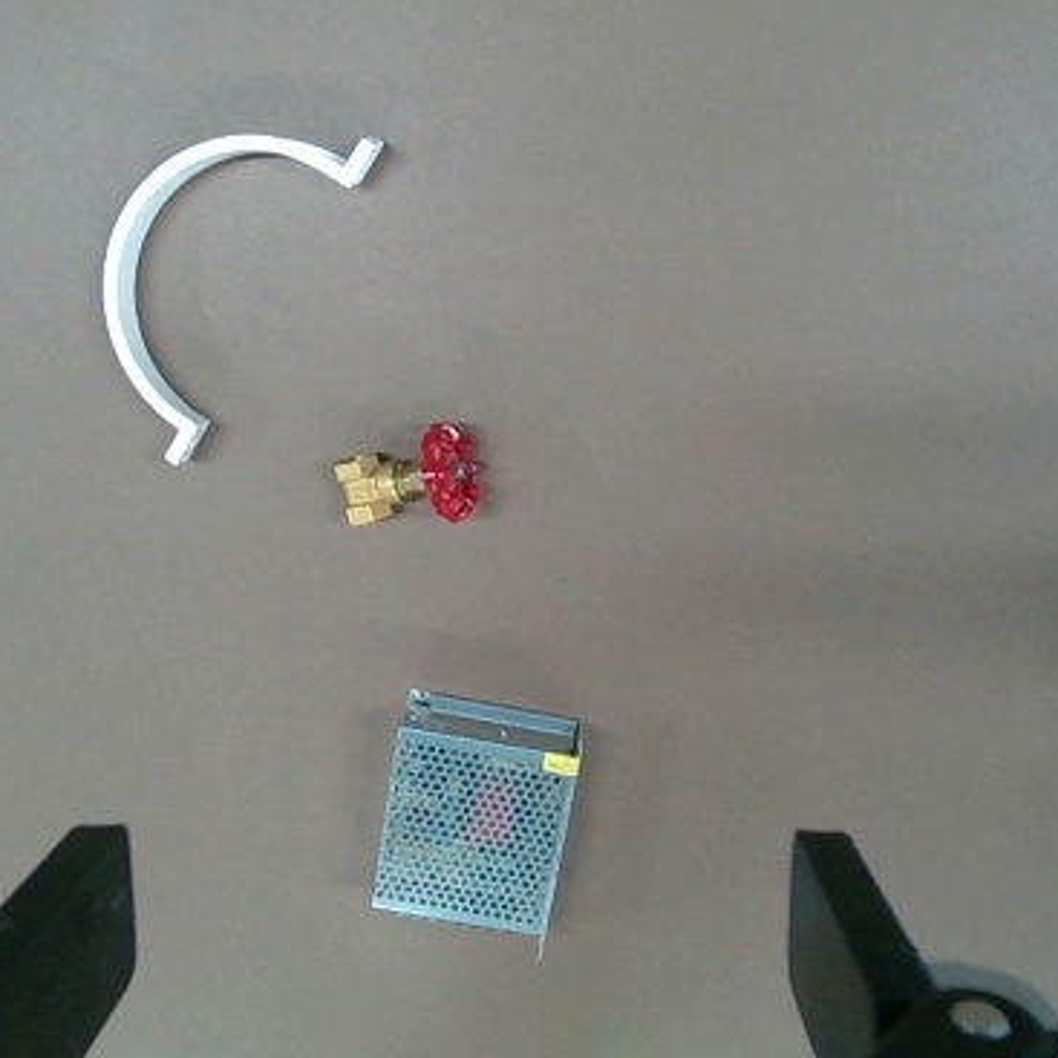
Is the perforated metal box seen at x=485, y=774 narrower than 0.05 m or not? True or false?

False.

Hey, the place where the perforated metal box seen at x=485, y=774 is: how would the red-handled brass valve seen at x=379, y=485 have to move to get there, in the camera's left/right, up/down and forward/back? (in meters) Use signs: + is right and down and forward.

+0.055, +0.156, +0.017

